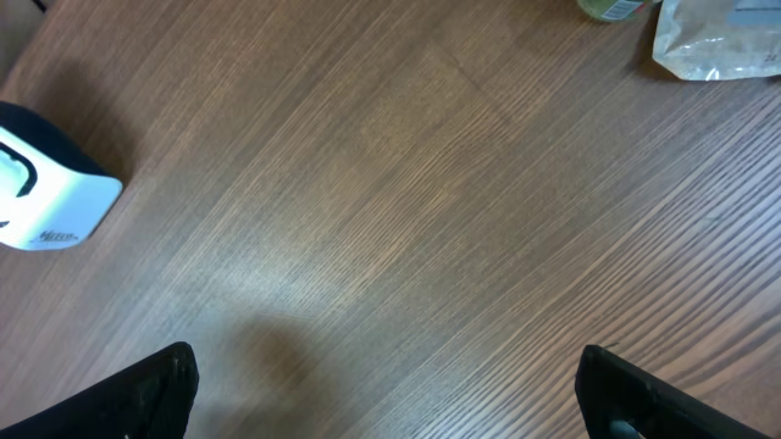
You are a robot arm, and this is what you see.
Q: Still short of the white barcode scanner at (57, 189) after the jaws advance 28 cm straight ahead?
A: no
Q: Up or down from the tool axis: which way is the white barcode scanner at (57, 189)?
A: down
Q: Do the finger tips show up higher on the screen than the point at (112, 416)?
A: yes
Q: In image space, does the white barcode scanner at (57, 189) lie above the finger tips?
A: yes
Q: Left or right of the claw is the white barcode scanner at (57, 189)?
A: left
